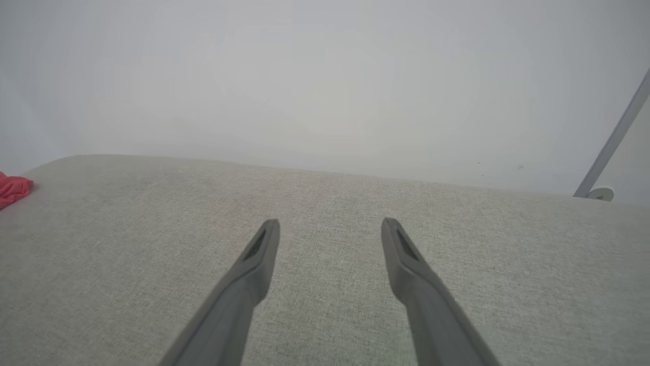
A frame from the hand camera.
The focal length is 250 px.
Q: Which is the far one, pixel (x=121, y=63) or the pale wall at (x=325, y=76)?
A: Pixel (x=121, y=63).
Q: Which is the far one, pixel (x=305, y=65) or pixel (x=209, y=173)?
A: Pixel (x=305, y=65).
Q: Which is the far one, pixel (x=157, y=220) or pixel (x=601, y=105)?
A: Pixel (x=601, y=105).
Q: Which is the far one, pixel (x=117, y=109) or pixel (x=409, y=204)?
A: Pixel (x=117, y=109).
